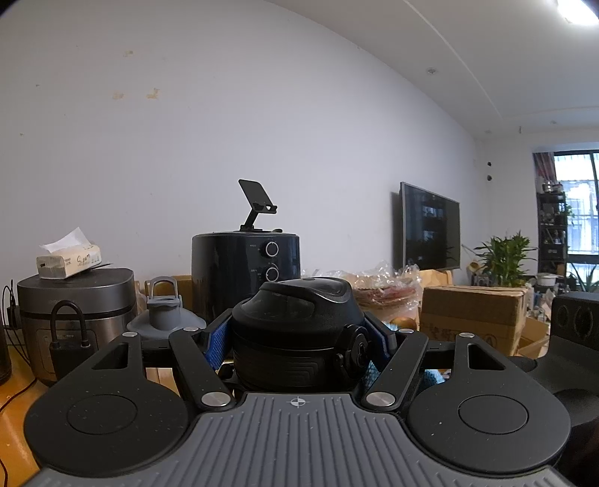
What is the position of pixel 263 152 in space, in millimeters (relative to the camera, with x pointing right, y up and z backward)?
(-143, 418, -1108)

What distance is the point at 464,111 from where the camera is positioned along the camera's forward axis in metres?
2.162

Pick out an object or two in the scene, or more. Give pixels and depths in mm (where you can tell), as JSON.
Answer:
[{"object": "tissue pack", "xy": [69, 260], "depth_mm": 363}, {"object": "cardboard box", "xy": [472, 315], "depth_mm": 489}, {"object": "cloth", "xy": [431, 377]}, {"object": "rice cooker", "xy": [75, 311]}, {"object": "black container", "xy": [296, 322], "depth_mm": 105}, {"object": "grey-lidded bottle", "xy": [165, 318], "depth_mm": 247}]

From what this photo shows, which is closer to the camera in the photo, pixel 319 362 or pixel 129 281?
pixel 319 362

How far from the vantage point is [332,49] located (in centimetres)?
133.2

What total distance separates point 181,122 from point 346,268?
3.366 feet

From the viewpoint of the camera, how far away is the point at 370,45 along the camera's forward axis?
144.7cm

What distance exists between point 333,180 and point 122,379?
1.354 metres

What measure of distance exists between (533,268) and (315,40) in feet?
10.269

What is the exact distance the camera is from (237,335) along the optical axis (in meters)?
0.113

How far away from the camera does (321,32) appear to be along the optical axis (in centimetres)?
128.4

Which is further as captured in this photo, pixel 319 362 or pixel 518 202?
pixel 518 202

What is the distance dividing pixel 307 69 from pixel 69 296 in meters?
1.427

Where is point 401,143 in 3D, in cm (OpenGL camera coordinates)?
(70.6, 74.3, -170.5)

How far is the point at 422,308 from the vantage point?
0.593m

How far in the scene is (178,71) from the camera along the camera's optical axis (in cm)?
85.8

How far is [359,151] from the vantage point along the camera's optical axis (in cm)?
145.2

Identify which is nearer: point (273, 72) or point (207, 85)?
point (207, 85)
